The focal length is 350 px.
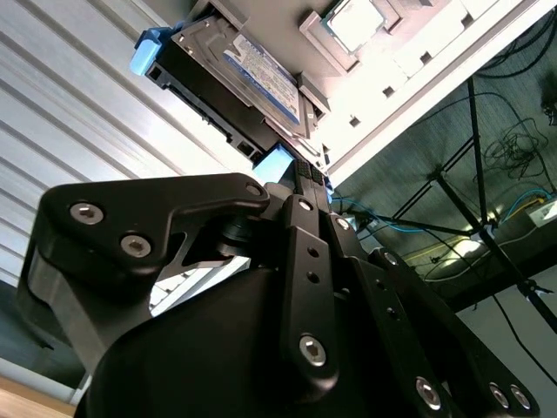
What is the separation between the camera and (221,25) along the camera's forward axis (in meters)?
0.23

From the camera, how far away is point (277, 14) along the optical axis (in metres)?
0.27

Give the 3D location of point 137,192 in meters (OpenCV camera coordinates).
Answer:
(-0.036, -0.004, 0.088)

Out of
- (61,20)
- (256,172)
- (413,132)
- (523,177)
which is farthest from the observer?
(523,177)

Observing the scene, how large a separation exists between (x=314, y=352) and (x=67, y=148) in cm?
36.7

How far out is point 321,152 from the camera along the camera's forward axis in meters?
0.20

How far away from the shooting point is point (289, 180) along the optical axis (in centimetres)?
15.0

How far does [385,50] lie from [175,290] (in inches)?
14.58

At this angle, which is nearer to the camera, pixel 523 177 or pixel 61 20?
pixel 61 20

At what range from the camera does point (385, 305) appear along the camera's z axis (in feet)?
0.28

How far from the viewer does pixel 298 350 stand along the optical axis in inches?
2.57

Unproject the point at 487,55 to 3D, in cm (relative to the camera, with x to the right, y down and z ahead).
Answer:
(18.2, -13.1, 29.4)

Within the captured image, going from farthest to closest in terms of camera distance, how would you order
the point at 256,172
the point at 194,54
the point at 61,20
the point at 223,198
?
the point at 61,20 > the point at 256,172 > the point at 194,54 > the point at 223,198

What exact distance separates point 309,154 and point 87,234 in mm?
134

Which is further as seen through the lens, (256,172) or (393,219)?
(393,219)

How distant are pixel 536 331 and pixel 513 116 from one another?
2.679ft

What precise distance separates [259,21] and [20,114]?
0.25 metres

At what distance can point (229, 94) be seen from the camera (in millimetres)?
163

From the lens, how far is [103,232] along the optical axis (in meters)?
0.07

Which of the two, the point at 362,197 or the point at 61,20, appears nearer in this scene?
the point at 61,20

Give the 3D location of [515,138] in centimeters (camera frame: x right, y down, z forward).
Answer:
(84.7, -24.6, 121.0)

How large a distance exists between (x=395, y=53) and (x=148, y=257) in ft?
0.96

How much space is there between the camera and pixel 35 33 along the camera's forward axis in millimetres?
289
